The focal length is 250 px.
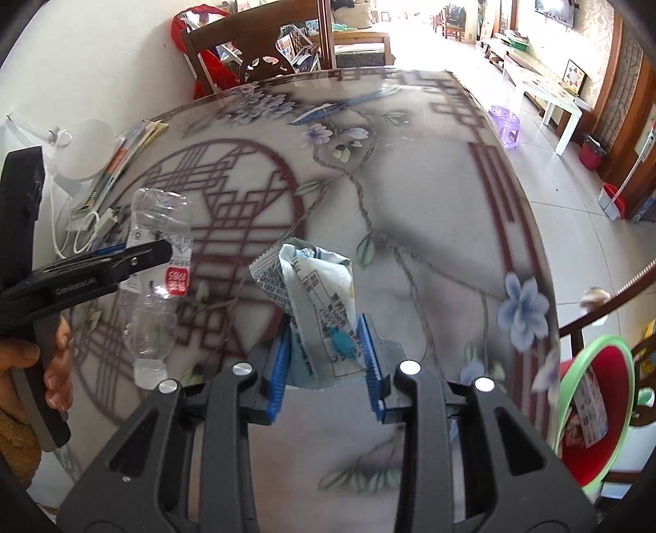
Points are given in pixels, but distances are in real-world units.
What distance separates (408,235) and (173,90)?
981 millimetres

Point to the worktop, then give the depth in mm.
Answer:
[431, 230], 204 mm

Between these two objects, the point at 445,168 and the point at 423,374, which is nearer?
the point at 423,374

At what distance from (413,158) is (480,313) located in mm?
175

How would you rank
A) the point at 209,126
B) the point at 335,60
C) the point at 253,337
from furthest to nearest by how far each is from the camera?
the point at 335,60 > the point at 209,126 > the point at 253,337

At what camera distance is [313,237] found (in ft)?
0.72

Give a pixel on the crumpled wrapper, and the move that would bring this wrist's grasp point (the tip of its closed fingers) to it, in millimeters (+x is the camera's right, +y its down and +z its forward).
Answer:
(316,295), offset (-5, -22, -33)

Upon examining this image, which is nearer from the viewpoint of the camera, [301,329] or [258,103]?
[301,329]

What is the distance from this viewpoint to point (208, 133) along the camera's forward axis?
36.2cm

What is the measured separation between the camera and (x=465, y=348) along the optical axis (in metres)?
0.15

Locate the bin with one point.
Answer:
(591, 410)

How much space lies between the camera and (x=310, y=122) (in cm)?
31.4

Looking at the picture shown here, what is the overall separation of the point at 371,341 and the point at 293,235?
14.8 centimetres

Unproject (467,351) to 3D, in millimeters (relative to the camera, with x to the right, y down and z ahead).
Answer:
(101, 68, 152)

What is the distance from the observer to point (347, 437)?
0.458ft

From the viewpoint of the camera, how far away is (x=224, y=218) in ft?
0.83

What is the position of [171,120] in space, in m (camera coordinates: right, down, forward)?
(-0.370, -0.328, 0.457)

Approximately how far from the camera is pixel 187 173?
0.31 metres

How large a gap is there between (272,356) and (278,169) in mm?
236

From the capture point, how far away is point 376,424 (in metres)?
0.14
